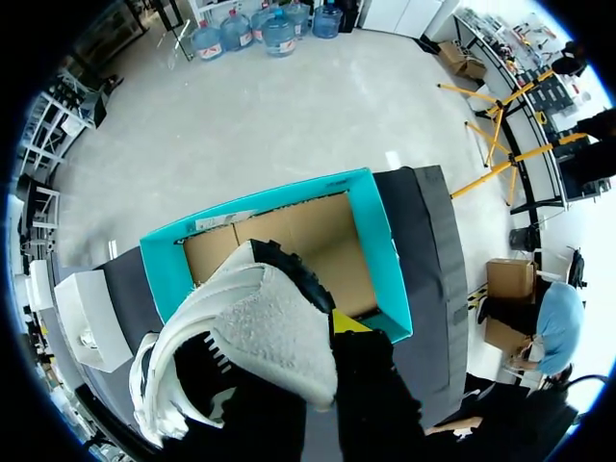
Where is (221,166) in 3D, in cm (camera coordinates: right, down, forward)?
(-66.5, -46.3, 116.4)

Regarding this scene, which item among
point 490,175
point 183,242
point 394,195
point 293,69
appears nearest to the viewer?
point 183,242

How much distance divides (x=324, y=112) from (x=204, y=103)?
0.98m

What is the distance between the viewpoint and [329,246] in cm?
42.6

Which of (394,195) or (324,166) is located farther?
(324,166)

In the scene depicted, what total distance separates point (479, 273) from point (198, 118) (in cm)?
263.3

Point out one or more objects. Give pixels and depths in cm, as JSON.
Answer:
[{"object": "teal box", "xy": [381, 261], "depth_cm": 34.2}]

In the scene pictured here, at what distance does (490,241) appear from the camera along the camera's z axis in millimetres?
1364

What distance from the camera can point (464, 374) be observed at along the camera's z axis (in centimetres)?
47.3

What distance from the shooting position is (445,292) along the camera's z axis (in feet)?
1.52

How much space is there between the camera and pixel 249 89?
1200mm

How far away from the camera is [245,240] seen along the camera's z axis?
407 mm

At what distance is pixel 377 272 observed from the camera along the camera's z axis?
380 millimetres

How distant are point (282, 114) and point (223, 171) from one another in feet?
1.89

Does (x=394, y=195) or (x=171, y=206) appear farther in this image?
(x=171, y=206)

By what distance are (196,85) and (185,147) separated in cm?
70.6

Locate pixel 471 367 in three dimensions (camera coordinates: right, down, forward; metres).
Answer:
(1.550, 1.358, 1.340)

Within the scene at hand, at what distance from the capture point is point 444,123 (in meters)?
1.40
